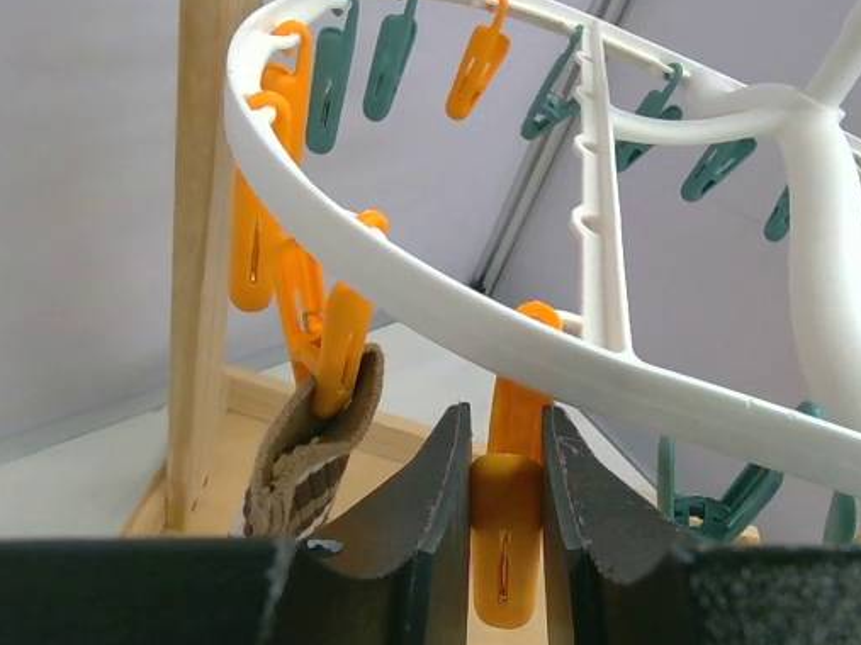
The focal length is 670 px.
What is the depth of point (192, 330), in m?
0.390
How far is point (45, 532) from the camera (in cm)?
50.3
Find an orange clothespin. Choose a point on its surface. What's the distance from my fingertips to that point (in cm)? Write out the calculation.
Where the fingertips would meet: at (509, 421), depth: about 14.9 cm
Orange clothespin: at (506, 477), depth: about 13.4 cm
Ahead = object depth - fingertip depth = 13.4 - 14.9 = -1.5 cm
Right of the fingertips: about 0.0 cm
Down from the fingertips: about 0.9 cm
Total distance = sqrt(ahead^2 + right^2 + down^2) = sqrt((-1.5)^2 + 0.0^2 + 0.9^2) = 1.7 cm
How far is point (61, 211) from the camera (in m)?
0.450
